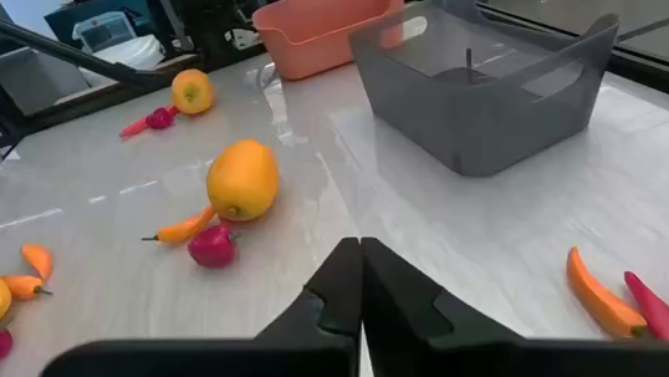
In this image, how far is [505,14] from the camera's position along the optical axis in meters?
0.521

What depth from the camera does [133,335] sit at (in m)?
0.270

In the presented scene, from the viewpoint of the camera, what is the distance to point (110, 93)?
0.681 m

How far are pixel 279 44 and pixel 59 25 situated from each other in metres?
2.669

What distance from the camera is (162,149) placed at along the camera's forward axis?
1.595ft

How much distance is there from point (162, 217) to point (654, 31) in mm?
2595

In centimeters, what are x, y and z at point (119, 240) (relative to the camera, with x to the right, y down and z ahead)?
(-19.4, 4.7, 35.9)

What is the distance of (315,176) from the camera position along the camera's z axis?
36.6cm

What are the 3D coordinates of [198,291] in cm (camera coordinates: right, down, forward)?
(-9.8, 7.4, 28.8)

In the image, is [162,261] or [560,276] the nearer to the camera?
[560,276]

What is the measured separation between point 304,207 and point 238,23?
18.38 inches

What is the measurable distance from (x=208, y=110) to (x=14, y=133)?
0.380 metres

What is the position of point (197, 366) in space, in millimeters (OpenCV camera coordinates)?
(-12, 16, 35)

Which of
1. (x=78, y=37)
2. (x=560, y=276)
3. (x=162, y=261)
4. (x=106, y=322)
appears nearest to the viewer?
(x=560, y=276)

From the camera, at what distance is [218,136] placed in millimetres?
480

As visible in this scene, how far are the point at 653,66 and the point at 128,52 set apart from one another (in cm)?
253.6

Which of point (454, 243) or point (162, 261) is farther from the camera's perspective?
point (162, 261)

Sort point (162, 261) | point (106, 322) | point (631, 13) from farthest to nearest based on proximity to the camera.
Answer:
point (631, 13) → point (162, 261) → point (106, 322)

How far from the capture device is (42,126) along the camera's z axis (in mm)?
671

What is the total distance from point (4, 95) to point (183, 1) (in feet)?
1.110

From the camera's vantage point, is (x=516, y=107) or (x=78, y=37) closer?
(x=516, y=107)

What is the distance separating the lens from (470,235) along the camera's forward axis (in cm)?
27.0

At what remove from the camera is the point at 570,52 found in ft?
0.868
